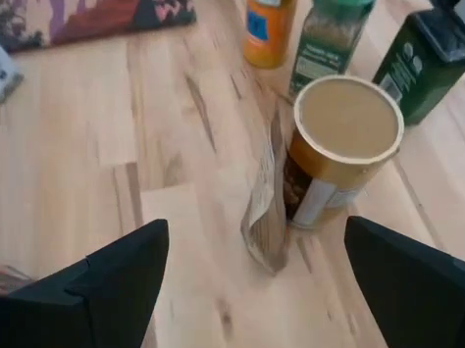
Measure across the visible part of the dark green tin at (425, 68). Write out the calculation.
Actual size: about 6.1 cm
Edge pixels: (393, 42), (449, 89)
Apparent size = sqrt((449 - 393)^2 + (89 - 42)^2) = 73 px
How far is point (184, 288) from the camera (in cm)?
23.3
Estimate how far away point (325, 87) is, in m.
0.178
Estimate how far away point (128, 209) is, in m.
0.260
